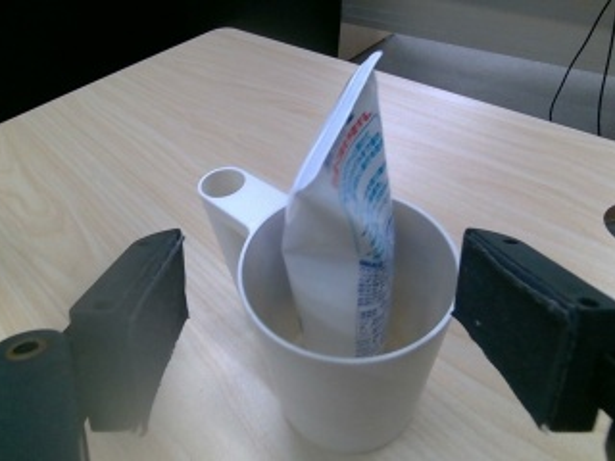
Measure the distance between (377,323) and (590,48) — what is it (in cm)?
136.7

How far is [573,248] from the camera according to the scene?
264mm

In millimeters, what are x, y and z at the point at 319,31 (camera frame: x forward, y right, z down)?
(1296, 37, -617)

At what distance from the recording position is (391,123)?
0.38 m

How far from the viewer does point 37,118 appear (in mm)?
455

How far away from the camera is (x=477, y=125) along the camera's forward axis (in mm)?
366

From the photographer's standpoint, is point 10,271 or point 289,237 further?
point 10,271

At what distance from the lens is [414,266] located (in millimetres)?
172

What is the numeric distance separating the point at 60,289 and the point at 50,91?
698mm

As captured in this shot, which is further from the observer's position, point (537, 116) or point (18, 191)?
point (537, 116)

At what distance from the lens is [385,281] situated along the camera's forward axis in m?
0.14

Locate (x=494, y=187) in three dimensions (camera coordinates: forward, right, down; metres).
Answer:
(0.309, 0.135, -0.031)

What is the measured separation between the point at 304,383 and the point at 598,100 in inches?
57.33

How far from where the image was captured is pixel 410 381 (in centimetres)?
13.9

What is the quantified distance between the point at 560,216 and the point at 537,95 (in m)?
1.38

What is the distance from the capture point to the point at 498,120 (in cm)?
36.9

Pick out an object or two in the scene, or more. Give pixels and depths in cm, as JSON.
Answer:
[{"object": "cup", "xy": [346, 383], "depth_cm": 13.0}]

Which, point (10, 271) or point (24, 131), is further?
point (24, 131)
